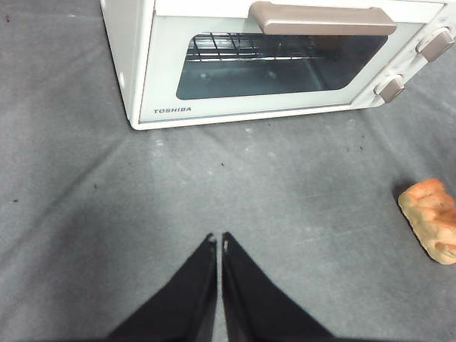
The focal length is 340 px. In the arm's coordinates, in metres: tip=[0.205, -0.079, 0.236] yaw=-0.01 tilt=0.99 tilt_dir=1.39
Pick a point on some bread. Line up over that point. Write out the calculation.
Bread: at (426, 205)
Spot straight below the gripper: (160, 328)
Offset right in the image ~ 0.309 m
Offset up in the image ~ 0.142 m
Image right, in the arm's axes = (cos(yaw), sin(yaw)) = (cos(-0.01), sin(-0.01)) = (1.000, -0.010)
Image up, in the arm's axes = (-sin(yaw), cos(yaw)) = (0.010, 1.000)
Move = offset right * image right + offset up * image up = 0.309 * (1.000, -0.010) + 0.142 * (0.010, 1.000) = (0.310, 0.139) m
New position = tip + move = (0.205, -0.079) + (0.310, 0.139) = (0.515, 0.060) m
Distance to move = sqrt(0.310**2 + 0.139**2) = 0.340 m
Lined up already (within 0.02 m)? 0.340 >= 0.02, so no
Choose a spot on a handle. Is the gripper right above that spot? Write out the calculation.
Handle: at (275, 19)
Spot straight below the gripper: (160, 328)
Offset right in the image ~ 0.048 m
Offset up in the image ~ 0.181 m
Image right, in the arm's axes = (cos(yaw), sin(yaw)) = (cos(-0.01), sin(-0.01)) = (1.000, -0.010)
Image up, in the arm's axes = (-sin(yaw), cos(yaw)) = (0.010, 1.000)
Move = offset right * image right + offset up * image up = 0.048 * (1.000, -0.010) + 0.181 * (0.010, 1.000) = (0.050, 0.181) m
New position = tip + move = (0.205, -0.079) + (0.050, 0.181) = (0.255, 0.102) m
Distance to move = sqrt(0.050**2 + 0.181**2) = 0.188 m
Lined up (within 0.02 m)? 0.188 >= 0.02, so no
